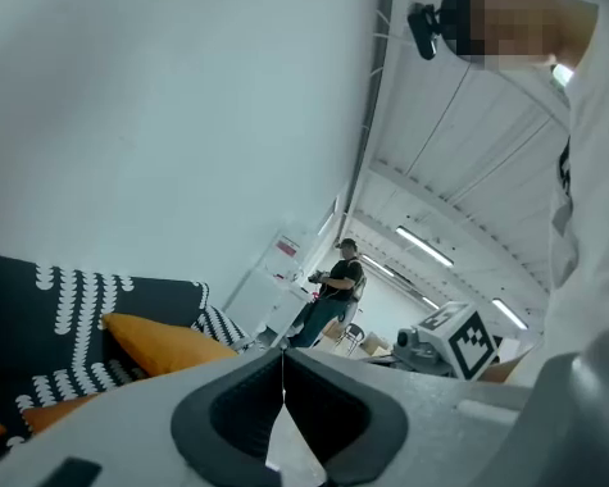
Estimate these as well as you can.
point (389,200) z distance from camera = 333.5 cm
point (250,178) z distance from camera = 89.6 cm
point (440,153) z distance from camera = 186.8 cm
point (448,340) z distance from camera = 14.2 cm
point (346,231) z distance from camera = 524.2 cm
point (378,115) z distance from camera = 175.7 cm
